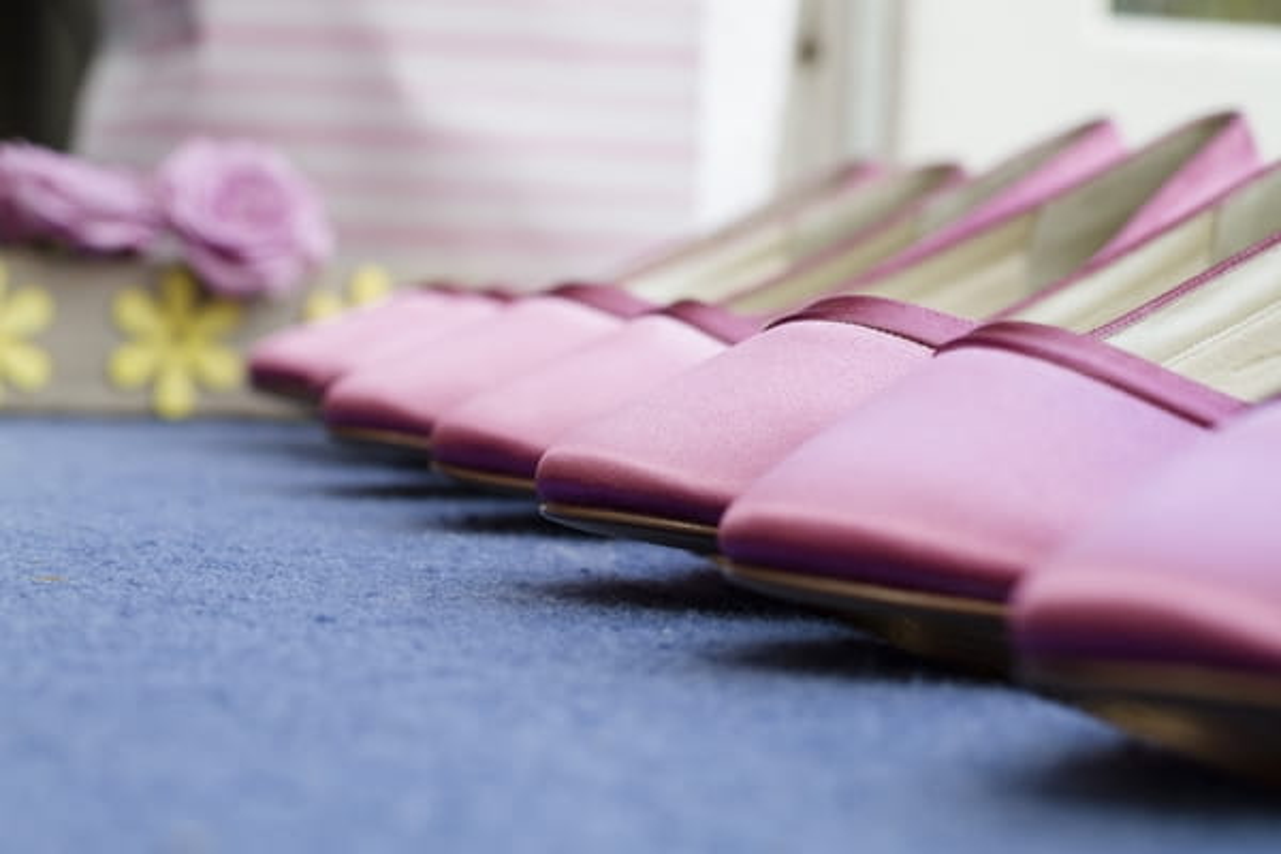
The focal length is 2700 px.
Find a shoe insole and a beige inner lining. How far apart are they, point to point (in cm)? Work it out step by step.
Shoe insole: pixel (889, 233), depth ≈ 78.7 cm
Beige inner lining: pixel (1040, 238), depth ≈ 72.1 cm
Difference across the image ≈ 3.5 cm
Depth difference = 78.7 − 72.1 = 6.6 cm
Straight-line distance = √(difference across the image² + depth difference²) = √(3.5² + 6.6²) = 7.5 cm
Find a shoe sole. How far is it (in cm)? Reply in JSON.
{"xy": [895, 613], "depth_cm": 49.7}
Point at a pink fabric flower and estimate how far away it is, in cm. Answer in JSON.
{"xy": [242, 216], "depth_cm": 103.9}
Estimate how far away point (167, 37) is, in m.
1.10
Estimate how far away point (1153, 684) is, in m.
0.45
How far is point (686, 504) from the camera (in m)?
0.55
